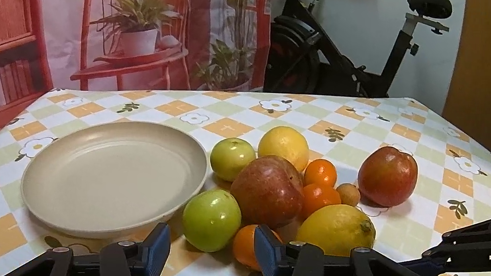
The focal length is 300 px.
Of the two sideways gaps around the red apple at x=388, y=173, is the gap to the left border the smaller one?
[a] yes
[b] no
[b] no
If something struck the beige plate at x=113, y=179 on its right as seen in the photo, would the beige plate at x=113, y=179 move toward the middle or the edge of the frame?
[a] the middle
[b] the edge
[b] the edge
With y pointing up, when moving the mouse from the red apple at x=388, y=173 to the green apple at x=211, y=218, is the vertical offset positive or negative?
[a] negative
[b] positive
[a] negative
In standard image coordinates, where y grows downward, which of the red apple at x=388, y=173 or the green apple at x=211, y=218 has the smaller y value?
[a] the green apple
[b] the red apple
[b] the red apple
